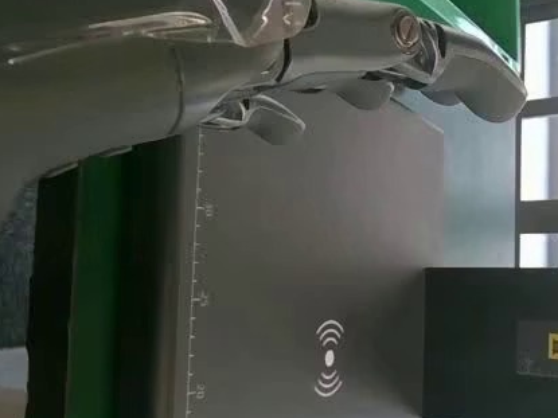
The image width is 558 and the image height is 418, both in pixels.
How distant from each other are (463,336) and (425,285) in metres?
0.056

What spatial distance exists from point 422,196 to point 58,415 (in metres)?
0.339

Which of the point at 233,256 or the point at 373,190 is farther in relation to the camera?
the point at 373,190

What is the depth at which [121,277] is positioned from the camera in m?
0.284

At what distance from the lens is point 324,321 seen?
36.9 cm

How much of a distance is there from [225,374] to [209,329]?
0.026 m

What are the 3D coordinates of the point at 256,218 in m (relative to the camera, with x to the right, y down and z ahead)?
(-0.011, 0.006, 0.322)

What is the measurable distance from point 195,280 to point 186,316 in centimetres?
1.8

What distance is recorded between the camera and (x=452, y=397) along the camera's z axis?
1.482 feet

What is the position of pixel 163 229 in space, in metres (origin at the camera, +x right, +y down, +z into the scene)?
(-0.052, 0.010, 0.278)

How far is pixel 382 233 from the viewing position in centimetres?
43.8

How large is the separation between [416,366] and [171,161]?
291mm

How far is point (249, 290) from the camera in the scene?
314 millimetres

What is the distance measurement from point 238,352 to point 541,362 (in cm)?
24.3

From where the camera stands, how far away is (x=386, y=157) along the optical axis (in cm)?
45.0

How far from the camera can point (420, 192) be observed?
0.496 meters

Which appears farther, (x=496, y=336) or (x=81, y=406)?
(x=496, y=336)

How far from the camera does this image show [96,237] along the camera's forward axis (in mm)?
279

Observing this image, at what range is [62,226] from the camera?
27.7cm

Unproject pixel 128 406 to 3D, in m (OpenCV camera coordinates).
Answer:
(-0.067, 0.090, 0.270)

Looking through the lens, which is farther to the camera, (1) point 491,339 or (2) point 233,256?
(1) point 491,339
